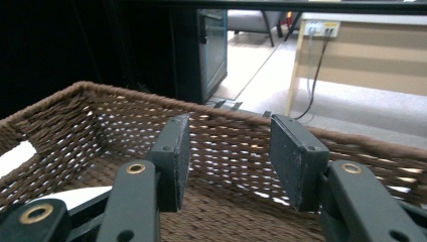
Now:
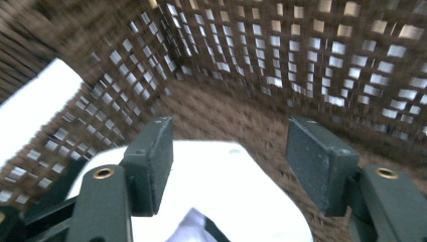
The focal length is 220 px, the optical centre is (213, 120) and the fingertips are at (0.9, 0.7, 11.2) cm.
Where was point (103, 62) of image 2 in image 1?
[52, 144]
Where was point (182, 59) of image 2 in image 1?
[104, 145]
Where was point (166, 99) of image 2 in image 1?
[89, 169]
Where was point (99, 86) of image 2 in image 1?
[46, 158]
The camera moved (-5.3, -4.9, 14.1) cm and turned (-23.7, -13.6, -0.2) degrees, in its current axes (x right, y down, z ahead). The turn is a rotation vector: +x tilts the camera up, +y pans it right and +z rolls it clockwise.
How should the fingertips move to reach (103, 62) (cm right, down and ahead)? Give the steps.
In image 1: (52, 144)
Lens distortion: small, but there's too little parallax to triangulate reliably
Depth ≈ 14.7 cm
Right of the camera = (x − centre x) × depth ÷ focal length = (103 − 213) × 14.7 ÷ 220 = -7.3 cm
Down from the camera = (y − centre y) × depth ÷ focal length = (62 − 120) × 14.7 ÷ 220 = -3.9 cm
From the fingertips = (right, down, depth) − fingertips = (-7.3, -3.9, 14.7) − (0.9, 0.7, 11.2) = (-8.2, -4.6, 3.5) cm
Would the fingertips close on that exact spot? no
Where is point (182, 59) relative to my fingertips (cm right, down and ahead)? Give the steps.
In image 1: (104, 145)
Lens distortion: small
With the camera's turn undone = (104, 145) rotated by (23.7, 13.6, 0.2) degrees = (161, 53)
Disparity in x = 161 − 182 = -21 px
Pixels from centre = 161 − 213 = -52 px
Depth = (focal length × move right − pixels from centre × move ahead) ÷ disparity = (220 × (-5.3) − (-52) × 14.1) ÷ (-21) = (-1166 − (-733.2)) ÷ (-21) = -432.8 ÷ (-21) = 20.6 cm
Right of the camera = (x − centre x) × depth ÷ focal length = (182 − 213) × 20.6 ÷ 220 = -2.9 cm
Down from the camera = (y − centre y) × depth ÷ focal length = (59 − 120) × 20.6 ÷ 220 = -5.7 cm
From the fingertips = (right, down, depth) − fingertips = (-2.9, -5.7, 20.6) − (0.9, 0.7, 11.2) = (-3.8, -6.4, 9.4) cm
Would the fingertips close on that exact spot? no
